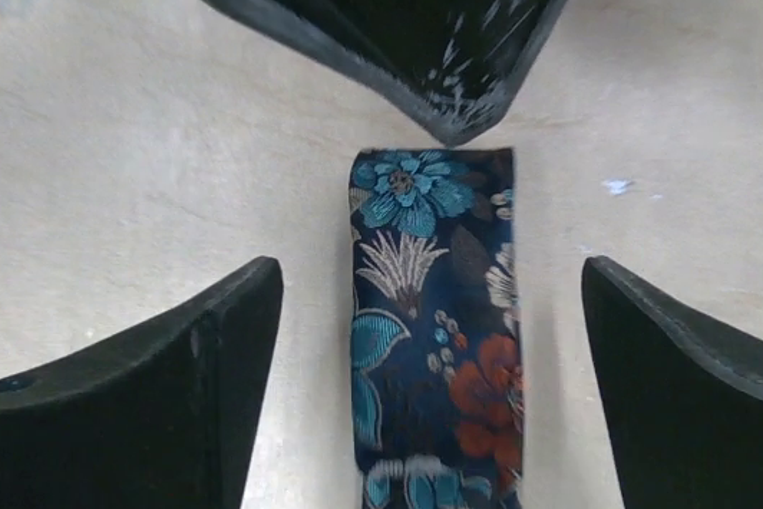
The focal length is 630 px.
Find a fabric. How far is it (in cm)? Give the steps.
Position in the image: (436, 367)
Edges: (351, 345), (516, 344)
Apparent size = √((516 − 351)² + (345 − 344)²) = 165 px
Real size ≈ 3.6 cm
Distance from the camera = focal length × real size / apparent size = 630 × 3.6 / 165 = 13.7 cm
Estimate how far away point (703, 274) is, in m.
0.20
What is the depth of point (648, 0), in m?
0.20
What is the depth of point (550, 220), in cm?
19.6
